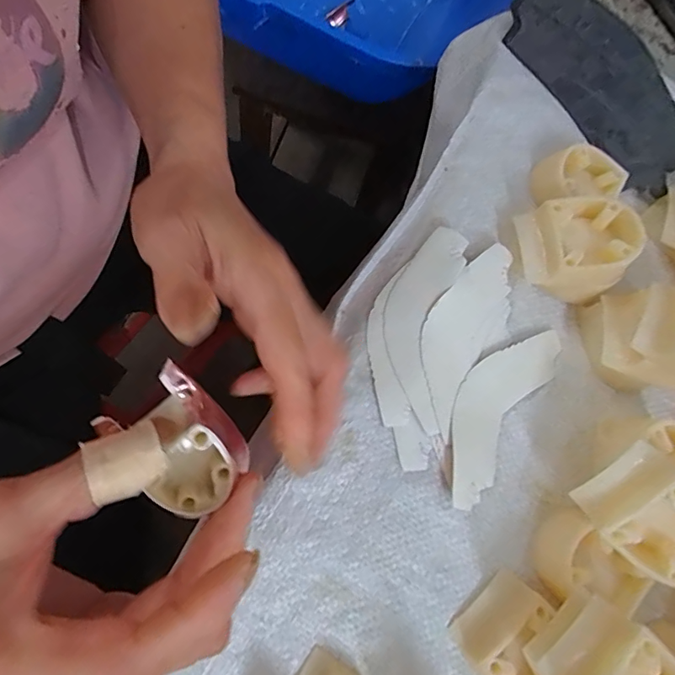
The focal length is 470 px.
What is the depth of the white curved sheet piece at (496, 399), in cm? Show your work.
Opposite edges: (554, 330), (454, 507)
Physical span ≈ 11.6 cm
Apparent span = √((554 - 454)² + (507 - 330)²) = 203 px
Distance from the camera = focal length × physical span / apparent span = 470 × 11.6 / 203 = 26.9 cm
